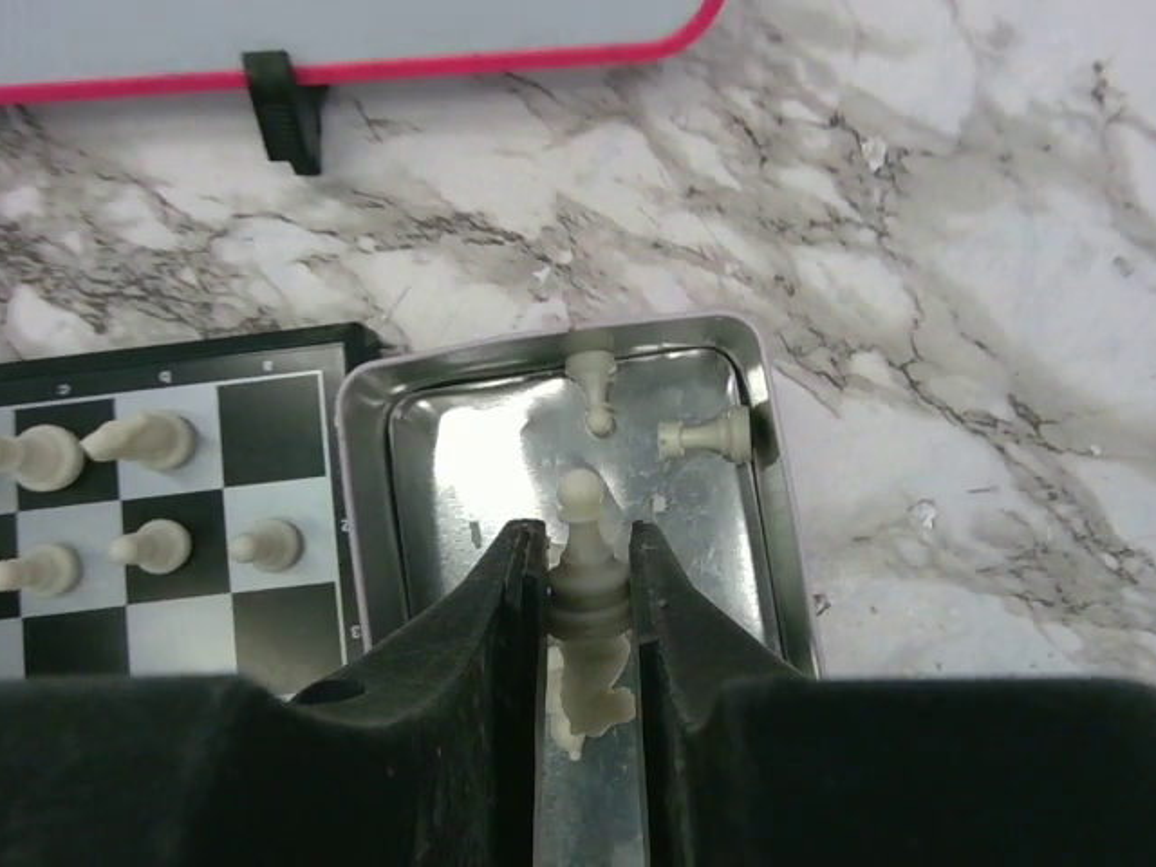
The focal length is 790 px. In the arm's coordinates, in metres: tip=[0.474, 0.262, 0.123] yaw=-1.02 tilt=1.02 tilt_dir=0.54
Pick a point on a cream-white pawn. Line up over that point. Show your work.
Cream-white pawn: pixel (154, 550)
Where the gripper would land: (590, 537)
Gap right in the image ≈ -0.127 m
Gap up in the image ≈ -0.001 m
Image right, in the arm's axes = (cos(yaw), sin(yaw)) = (cos(-1.02), sin(-1.02)) = (0.523, -0.852)
Image up, in the arm's axes = (-sin(yaw), cos(yaw)) = (0.852, 0.523)
Move = gap right × image right + gap up × image up = -0.127 × (0.523, -0.852) + (-0.001) × (0.852, 0.523) = (-0.067, 0.108) m
Goal = tip + move = (0.474, 0.262) + (-0.067, 0.108) = (0.407, 0.370) m
Length of the move = √((-0.067)² + 0.108²) = 0.127 m
Lined up before moving (within 0.02 m)? 0.127 ≥ 0.02, so no
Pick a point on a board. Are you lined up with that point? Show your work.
Board: pixel (206, 618)
Where the gripper would land: (590, 537)
Gap right in the image ≈ -0.117 m
Gap up in the image ≈ -0.021 m
Image right, in the arm's axes = (cos(yaw), sin(yaw)) = (cos(-1.02), sin(-1.02)) = (0.523, -0.852)
Image up, in the arm's axes = (-sin(yaw), cos(yaw)) = (0.852, 0.523)
Move = gap right × image right + gap up × image up = -0.117 × (0.523, -0.852) + (-0.021) × (0.852, 0.523) = (-0.079, 0.089) m
Goal = tip + move = (0.474, 0.262) + (-0.079, 0.089) = (0.395, 0.351) m
Length of the move = √((-0.079)² + 0.089²) = 0.119 m
Lined up (within 0.02 m)? 0.119 ≥ 0.02, so no
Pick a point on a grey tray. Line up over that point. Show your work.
Grey tray: pixel (463, 432)
Where the gripper would land: (590, 537)
Gap right in the image ≈ -0.044 m
Gap up in the image ≈ 0.036 m
Image right, in the arm's axes = (cos(yaw), sin(yaw)) = (cos(-1.02), sin(-1.02)) = (0.523, -0.852)
Image up, in the arm's axes = (-sin(yaw), cos(yaw)) = (0.852, 0.523)
Move = gap right × image right + gap up × image up = -0.044 × (0.523, -0.852) + 0.036 × (0.852, 0.523) = (0.008, 0.056) m
Goal = tip + move = (0.474, 0.262) + (0.008, 0.056) = (0.482, 0.318) m
Length of the move = √(0.008² + 0.056²) = 0.057 m
Lined up before moving (within 0.02 m)? 0.057 ≥ 0.02, so no
